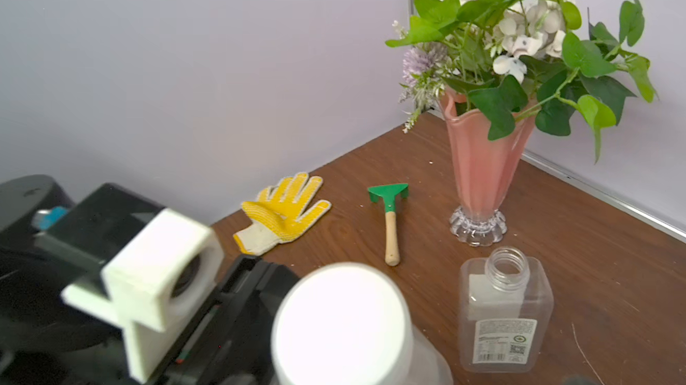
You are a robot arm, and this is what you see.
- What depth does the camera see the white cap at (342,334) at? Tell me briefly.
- The camera is 9.3 cm from the white cap at (342,334).
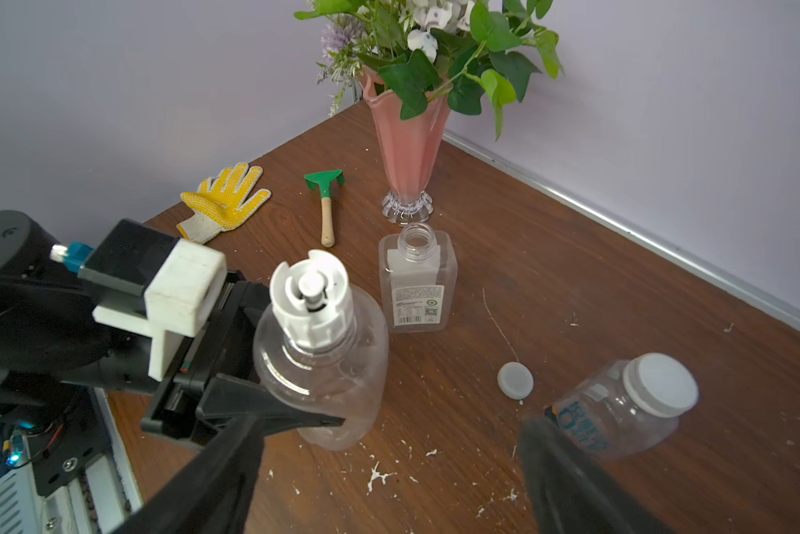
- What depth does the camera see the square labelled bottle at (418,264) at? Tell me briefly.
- The camera is 34.1 cm from the square labelled bottle at (418,264).
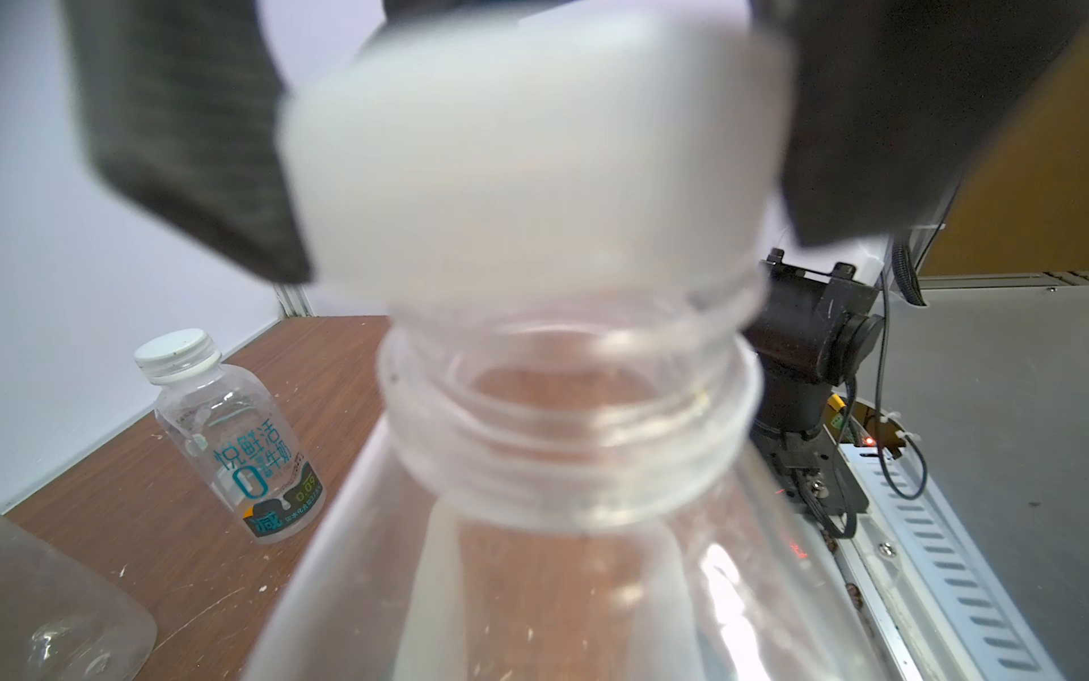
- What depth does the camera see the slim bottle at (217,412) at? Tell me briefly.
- The camera is 25.4 cm from the slim bottle at (217,412).
